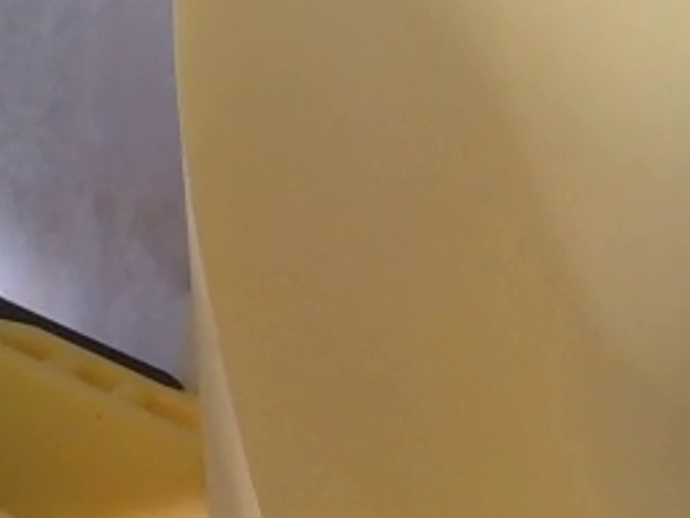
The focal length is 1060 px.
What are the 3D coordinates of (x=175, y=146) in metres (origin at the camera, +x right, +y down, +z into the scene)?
(-0.028, -0.018, 0.175)

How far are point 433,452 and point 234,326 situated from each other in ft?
0.109

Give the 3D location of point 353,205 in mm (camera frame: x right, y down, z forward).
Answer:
(1, -6, 133)

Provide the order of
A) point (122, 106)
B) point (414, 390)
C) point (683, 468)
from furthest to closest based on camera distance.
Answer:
point (122, 106) > point (414, 390) > point (683, 468)

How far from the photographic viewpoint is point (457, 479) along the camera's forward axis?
0.391 ft

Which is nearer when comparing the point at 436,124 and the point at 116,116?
the point at 436,124

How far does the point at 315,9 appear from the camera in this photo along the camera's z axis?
5.56 inches

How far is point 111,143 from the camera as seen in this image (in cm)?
19.3

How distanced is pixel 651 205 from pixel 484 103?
2.4 centimetres

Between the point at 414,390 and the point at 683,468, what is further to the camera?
the point at 414,390

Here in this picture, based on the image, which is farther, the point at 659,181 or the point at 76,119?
the point at 76,119

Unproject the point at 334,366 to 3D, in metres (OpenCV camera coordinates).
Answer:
(-0.001, 0.013, 0.131)

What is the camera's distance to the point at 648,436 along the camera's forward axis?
105 millimetres

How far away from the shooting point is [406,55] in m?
0.130

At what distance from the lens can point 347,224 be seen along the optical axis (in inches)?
5.24

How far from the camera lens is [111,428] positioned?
0.142m

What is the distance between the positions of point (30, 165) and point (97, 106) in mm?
32

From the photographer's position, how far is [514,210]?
0.118 meters

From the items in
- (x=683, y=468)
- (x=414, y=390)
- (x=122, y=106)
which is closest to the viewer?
(x=683, y=468)

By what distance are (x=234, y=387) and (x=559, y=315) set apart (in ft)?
0.148

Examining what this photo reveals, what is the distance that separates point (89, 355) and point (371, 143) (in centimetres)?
5.7

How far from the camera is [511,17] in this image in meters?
0.120
